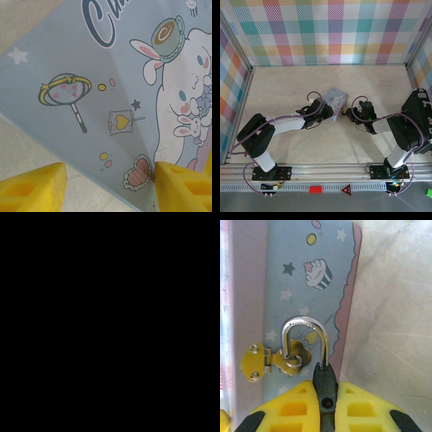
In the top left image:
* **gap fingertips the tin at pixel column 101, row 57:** 6 centimeters
